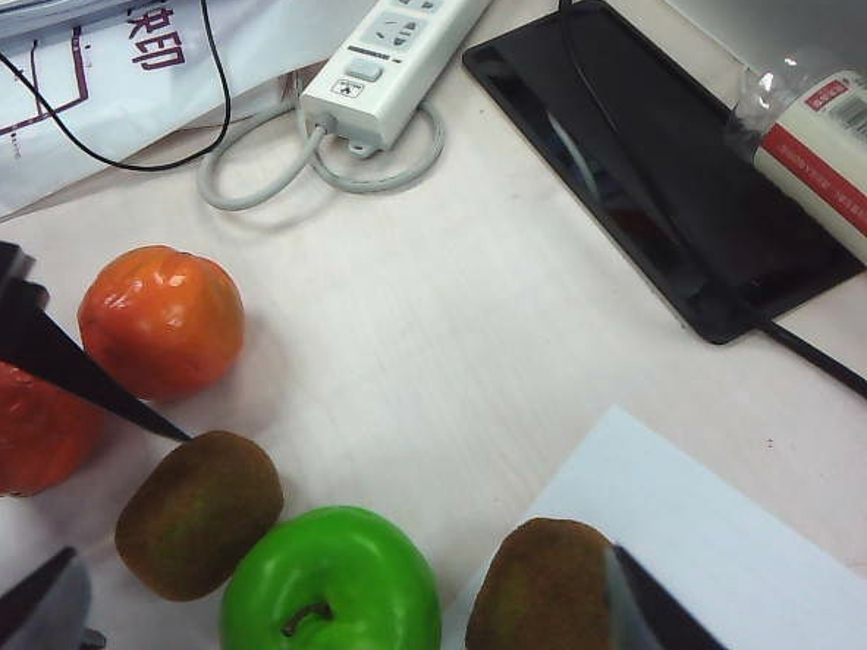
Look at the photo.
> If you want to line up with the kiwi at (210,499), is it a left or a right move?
Left.
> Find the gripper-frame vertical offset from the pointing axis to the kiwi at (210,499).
134 millimetres down.
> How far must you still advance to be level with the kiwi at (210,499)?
128 millimetres.
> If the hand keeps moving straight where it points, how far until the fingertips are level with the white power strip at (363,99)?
338 millimetres.
